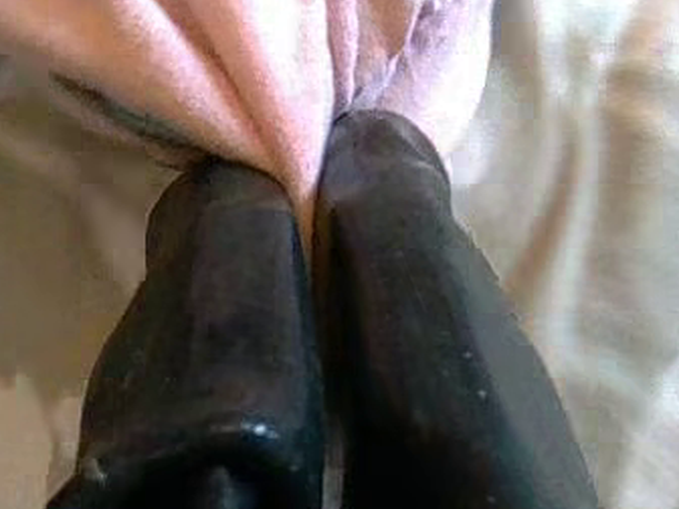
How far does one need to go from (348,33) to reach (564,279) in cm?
7.6

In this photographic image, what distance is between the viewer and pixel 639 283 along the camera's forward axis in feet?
0.514

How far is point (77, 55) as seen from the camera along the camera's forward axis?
0.268 ft

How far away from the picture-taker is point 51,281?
0.138 metres

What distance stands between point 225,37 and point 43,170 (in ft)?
0.235

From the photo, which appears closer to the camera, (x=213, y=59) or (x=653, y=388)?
(x=213, y=59)

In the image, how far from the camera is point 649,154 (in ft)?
0.528

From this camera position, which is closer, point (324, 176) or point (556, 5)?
point (324, 176)

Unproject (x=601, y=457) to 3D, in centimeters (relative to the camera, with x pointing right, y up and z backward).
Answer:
(4.7, -3.7, -15.1)

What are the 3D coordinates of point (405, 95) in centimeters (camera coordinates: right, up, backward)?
(1.0, 2.4, -12.6)

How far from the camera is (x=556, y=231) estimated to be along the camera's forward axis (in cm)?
15.3

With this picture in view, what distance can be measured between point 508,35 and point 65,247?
8.6 cm

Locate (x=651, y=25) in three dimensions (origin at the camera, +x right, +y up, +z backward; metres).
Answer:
(0.061, 0.045, -0.165)

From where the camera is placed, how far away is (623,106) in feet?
0.525

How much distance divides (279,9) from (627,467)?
4.39 inches

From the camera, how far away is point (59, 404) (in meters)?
0.139

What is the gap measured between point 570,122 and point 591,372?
0.047m

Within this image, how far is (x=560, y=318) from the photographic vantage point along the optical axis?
152 millimetres

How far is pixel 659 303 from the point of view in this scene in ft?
0.516
